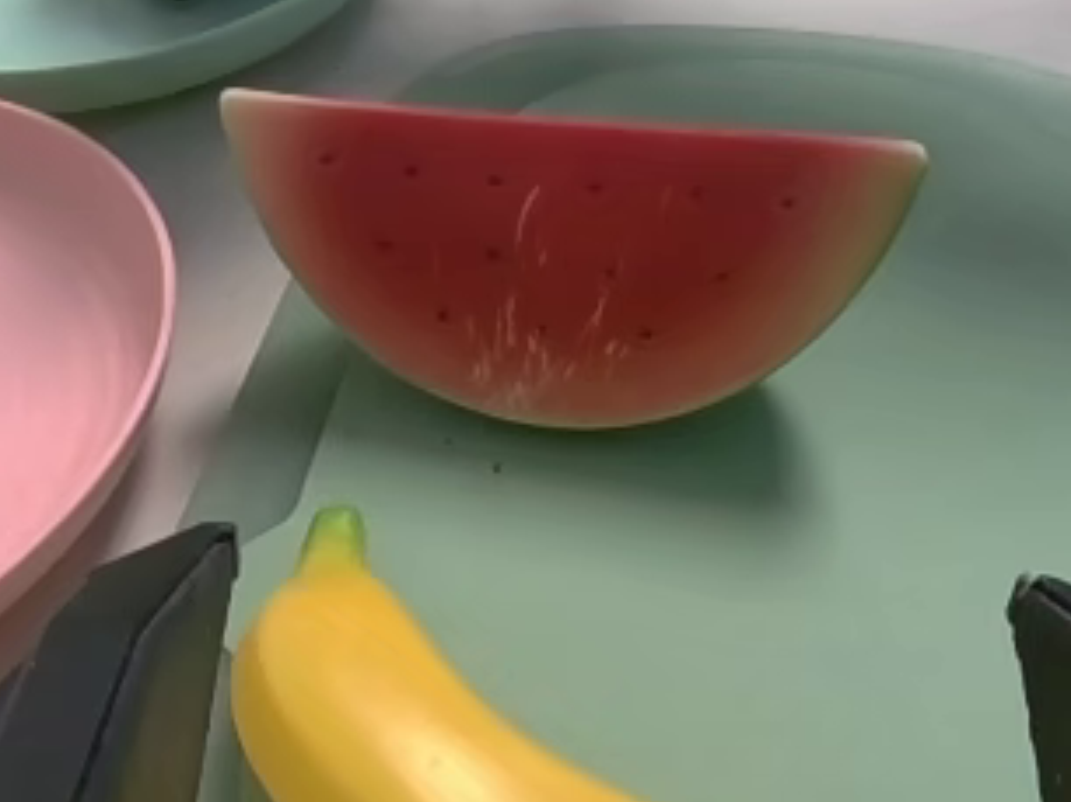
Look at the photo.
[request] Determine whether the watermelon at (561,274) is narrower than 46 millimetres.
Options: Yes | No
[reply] No
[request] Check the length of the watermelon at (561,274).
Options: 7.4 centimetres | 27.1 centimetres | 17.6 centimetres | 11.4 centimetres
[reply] 11.4 centimetres
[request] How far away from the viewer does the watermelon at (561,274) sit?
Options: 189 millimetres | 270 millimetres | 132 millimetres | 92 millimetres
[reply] 270 millimetres
